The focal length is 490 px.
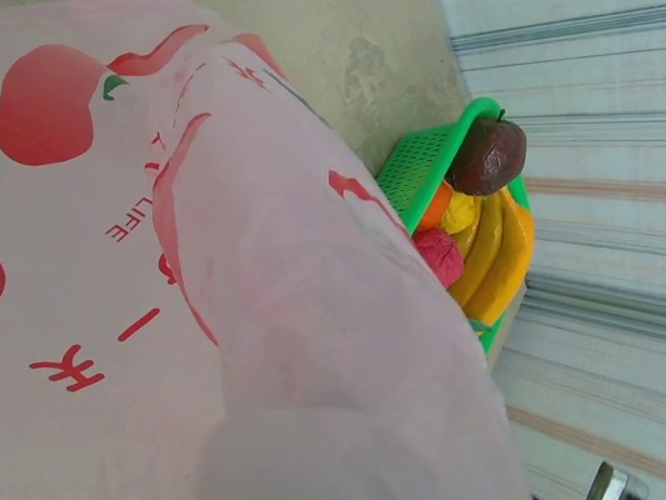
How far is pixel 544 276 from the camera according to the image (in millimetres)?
986

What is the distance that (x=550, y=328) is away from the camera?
0.96 metres

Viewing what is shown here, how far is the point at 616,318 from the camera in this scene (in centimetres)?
91.1

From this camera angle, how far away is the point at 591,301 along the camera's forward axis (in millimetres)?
938

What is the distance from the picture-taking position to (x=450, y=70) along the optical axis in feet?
2.06

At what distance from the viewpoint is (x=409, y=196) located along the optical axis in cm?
46.1

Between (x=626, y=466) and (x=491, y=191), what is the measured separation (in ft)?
1.87

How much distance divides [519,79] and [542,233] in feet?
1.08

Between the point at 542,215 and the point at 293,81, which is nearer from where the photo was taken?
the point at 293,81

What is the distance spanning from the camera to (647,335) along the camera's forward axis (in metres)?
0.88

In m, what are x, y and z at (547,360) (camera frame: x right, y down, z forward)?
(0.403, 0.208, 0.926)

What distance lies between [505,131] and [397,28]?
16.6cm

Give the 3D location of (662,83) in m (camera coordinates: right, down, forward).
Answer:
(0.375, -0.190, 0.564)

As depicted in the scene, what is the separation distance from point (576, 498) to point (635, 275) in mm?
380

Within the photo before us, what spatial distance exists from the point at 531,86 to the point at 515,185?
0.16m

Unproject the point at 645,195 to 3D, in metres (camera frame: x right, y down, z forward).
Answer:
(0.444, -0.077, 0.704)

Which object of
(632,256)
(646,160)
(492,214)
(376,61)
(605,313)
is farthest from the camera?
(605,313)

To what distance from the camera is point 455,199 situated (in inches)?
21.69

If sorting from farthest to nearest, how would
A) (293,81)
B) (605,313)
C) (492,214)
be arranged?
(605,313) > (492,214) > (293,81)

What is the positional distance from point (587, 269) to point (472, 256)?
1.352 feet

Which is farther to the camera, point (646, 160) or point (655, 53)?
point (646, 160)

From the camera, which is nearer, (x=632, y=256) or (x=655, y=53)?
(x=655, y=53)

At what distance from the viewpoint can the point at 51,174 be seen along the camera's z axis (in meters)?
0.21
